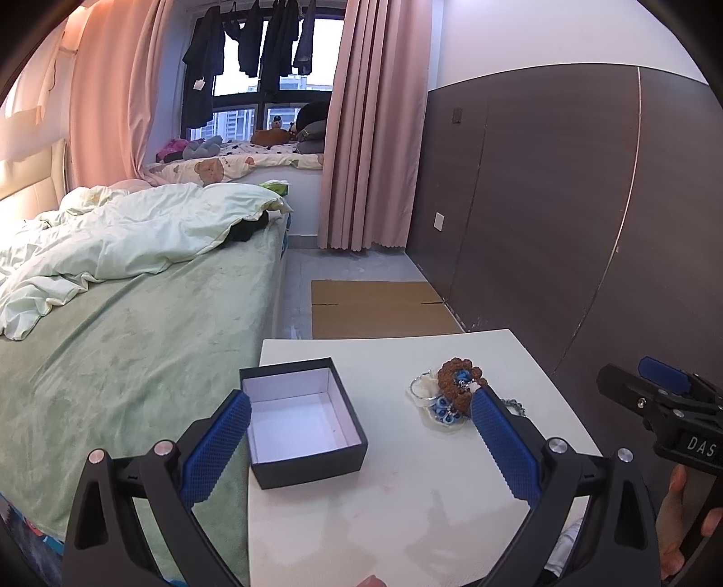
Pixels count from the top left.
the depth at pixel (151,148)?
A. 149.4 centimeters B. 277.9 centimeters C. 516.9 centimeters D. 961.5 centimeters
A
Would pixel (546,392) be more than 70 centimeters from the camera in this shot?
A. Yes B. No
B
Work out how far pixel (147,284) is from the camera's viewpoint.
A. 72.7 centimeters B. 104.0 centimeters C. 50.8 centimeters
C
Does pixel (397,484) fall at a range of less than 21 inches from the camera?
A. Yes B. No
A
